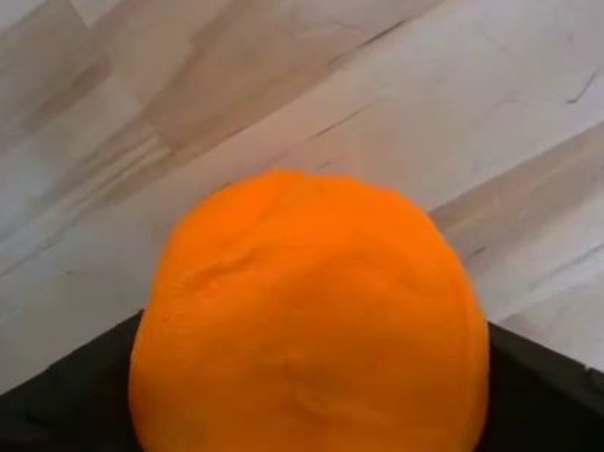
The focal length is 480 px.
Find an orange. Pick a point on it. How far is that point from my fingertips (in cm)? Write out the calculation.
Where the fingertips would meet: at (305, 325), depth ≈ 11.0 cm
Orange: at (310, 340), depth ≈ 7.8 cm
Ahead = object depth − fingertip depth = 7.8 − 11.0 = -3.2 cm
Right of the fingertips ≈ -0.2 cm
Down from the fingertips ≈ -0.3 cm
Distance = √(ahead² + right² + down²) = √((-3.2)² + (-0.2)² + (-0.3)²) = 3.2 cm
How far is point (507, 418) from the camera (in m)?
0.080
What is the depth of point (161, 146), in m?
0.111
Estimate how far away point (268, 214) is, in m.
0.082
